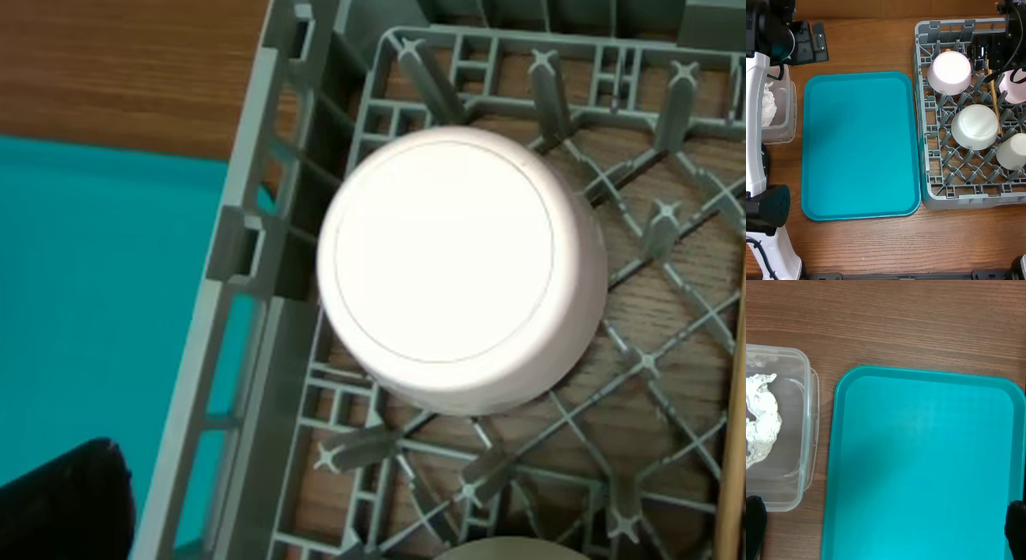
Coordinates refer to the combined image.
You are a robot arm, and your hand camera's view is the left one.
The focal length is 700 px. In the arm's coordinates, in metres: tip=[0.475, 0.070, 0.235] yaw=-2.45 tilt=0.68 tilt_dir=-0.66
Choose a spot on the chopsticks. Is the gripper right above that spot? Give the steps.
Chopsticks: pixel (742, 375)
Where the gripper would land: (553, 416)
Error right in the image: about 0.078 m
Error up in the image: about 0.017 m
Image right, in the arm's axes = (cos(yaw), sin(yaw)) = (cos(-2.45), sin(-2.45)) = (-0.770, -0.638)
Image up, in the arm's axes = (-sin(yaw), cos(yaw)) = (0.638, -0.770)
Move = error right * image right + error up * image up = 0.078 * (-0.770, -0.638) + 0.017 * (0.638, -0.770) = (-0.049, -0.063) m
New position = tip + move = (0.475, 0.070) + (-0.049, -0.063) = (0.426, 0.007) m
Distance to move = sqrt((-0.049)^2 + (-0.063)^2) = 0.080 m
Lined up (within 0.02 m)? 0.080 >= 0.02, so no
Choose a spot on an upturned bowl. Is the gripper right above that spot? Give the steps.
Upturned bowl: pixel (461, 269)
Where the gripper would land: (553, 416)
Error right in the image: about -0.027 m
Error up in the image: about 0.054 m
Image right, in the arm's axes = (cos(yaw), sin(yaw)) = (cos(-2.45), sin(-2.45)) = (-0.770, -0.638)
Image up, in the arm's axes = (-sin(yaw), cos(yaw)) = (0.638, -0.770)
Move = error right * image right + error up * image up = -0.027 * (-0.770, -0.638) + 0.054 * (0.638, -0.770) = (0.055, -0.024) m
New position = tip + move = (0.475, 0.070) + (0.055, -0.024) = (0.530, 0.046) m
Distance to move = sqrt(0.055^2 + (-0.024)^2) = 0.060 m
Lined up (within 0.02 m)? 0.060 >= 0.02, so no
